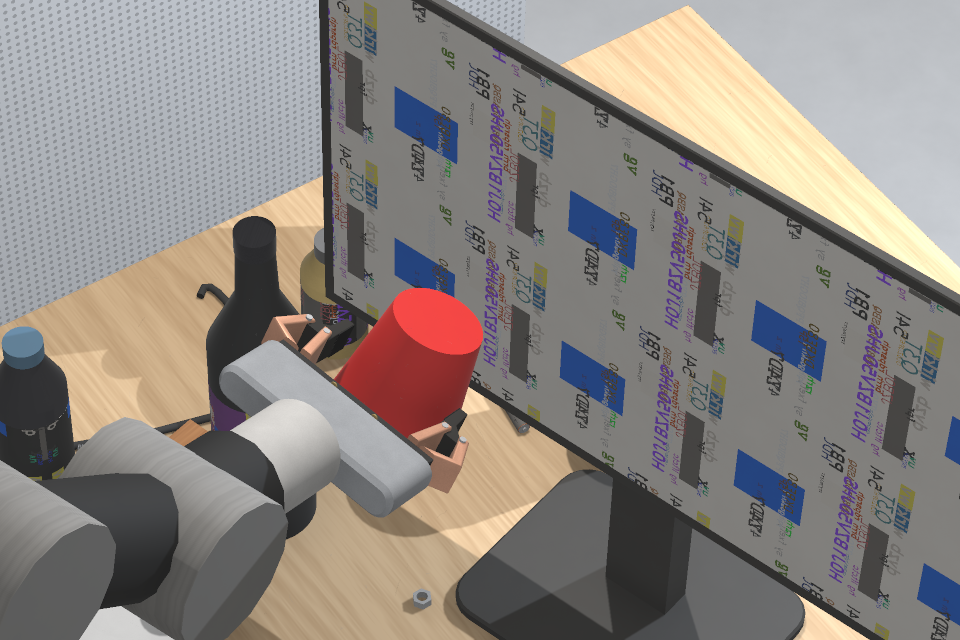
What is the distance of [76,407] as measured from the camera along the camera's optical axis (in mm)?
2616

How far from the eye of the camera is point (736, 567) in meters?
2.513

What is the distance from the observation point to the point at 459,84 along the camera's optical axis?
7.331 ft

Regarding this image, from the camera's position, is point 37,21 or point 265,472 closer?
point 265,472

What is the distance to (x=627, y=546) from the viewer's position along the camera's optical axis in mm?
2460

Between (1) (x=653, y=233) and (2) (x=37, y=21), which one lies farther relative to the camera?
(2) (x=37, y=21)

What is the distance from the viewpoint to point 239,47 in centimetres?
302.0

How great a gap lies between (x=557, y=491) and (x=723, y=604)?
0.159 m

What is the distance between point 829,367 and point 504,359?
31.8 cm

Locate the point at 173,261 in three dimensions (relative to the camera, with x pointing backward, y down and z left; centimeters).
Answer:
(-271.8, -4.7, 24.6)

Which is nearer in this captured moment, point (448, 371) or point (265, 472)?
point (265, 472)

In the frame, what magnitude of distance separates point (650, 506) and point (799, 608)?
0.160m

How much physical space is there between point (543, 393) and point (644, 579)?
0.577 feet

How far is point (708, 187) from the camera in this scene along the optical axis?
6.973 ft

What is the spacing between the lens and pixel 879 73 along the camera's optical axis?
3793 millimetres

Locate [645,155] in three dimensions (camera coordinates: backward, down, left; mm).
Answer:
(-2148, -104, -105)

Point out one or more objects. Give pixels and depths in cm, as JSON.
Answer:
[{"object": "cup", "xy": [415, 360], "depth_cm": 217.4}, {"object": "nut", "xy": [419, 595], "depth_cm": 249.9}]

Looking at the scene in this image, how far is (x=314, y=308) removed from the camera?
2.615 meters
